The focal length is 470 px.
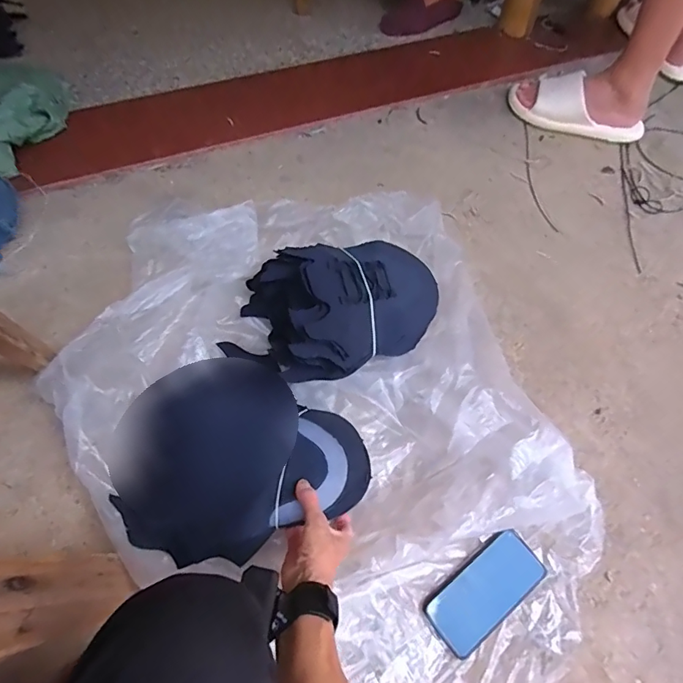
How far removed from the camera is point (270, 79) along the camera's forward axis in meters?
1.043

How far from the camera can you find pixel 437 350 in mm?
712

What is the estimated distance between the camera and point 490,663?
0.565 m

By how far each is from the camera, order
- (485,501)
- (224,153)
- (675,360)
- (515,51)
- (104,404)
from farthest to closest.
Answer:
(515,51)
(224,153)
(675,360)
(104,404)
(485,501)

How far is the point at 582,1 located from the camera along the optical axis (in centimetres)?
123.8

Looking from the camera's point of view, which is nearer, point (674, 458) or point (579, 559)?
point (579, 559)

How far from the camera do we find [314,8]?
3.689 ft

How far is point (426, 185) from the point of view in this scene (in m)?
0.916

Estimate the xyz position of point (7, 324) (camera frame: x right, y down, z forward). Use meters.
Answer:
(-0.399, -0.021, 0.560)

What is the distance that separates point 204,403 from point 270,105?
0.723 m

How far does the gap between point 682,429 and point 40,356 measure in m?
0.933

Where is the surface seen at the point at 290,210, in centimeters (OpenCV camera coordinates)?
(-8.9, -22.9, 82.0)

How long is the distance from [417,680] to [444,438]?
0.286 metres

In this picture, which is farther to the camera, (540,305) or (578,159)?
(578,159)

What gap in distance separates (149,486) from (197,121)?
83.4cm

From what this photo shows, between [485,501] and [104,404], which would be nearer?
[485,501]

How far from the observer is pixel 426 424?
2.184 ft

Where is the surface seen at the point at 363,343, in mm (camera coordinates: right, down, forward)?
(31, 3, 677)

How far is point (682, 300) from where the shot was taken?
33.01 inches

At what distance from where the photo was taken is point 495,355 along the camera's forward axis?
715 millimetres

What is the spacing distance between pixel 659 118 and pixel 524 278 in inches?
22.37

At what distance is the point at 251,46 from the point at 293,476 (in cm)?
99.2

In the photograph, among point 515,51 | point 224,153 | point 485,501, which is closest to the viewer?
point 485,501
